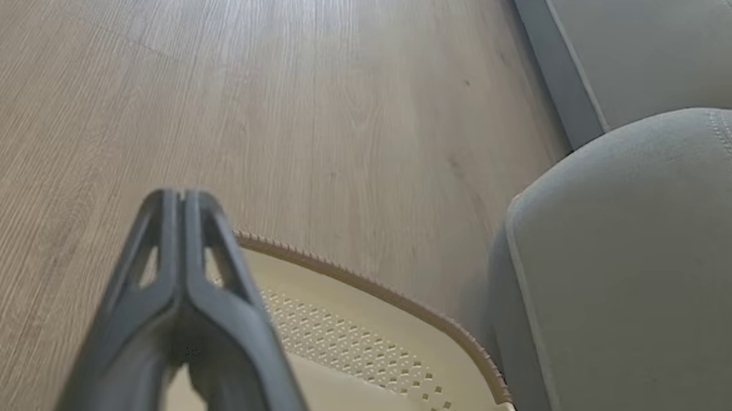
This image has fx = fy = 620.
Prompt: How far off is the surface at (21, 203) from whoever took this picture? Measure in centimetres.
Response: About 51.6 centimetres

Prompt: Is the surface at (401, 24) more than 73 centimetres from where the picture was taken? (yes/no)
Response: Yes

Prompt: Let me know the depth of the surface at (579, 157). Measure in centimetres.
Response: About 69.7 centimetres

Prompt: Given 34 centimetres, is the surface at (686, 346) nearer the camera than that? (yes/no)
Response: No

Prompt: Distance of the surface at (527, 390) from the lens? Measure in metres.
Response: About 0.653 metres

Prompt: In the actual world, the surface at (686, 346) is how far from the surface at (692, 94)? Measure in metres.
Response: About 0.518 metres

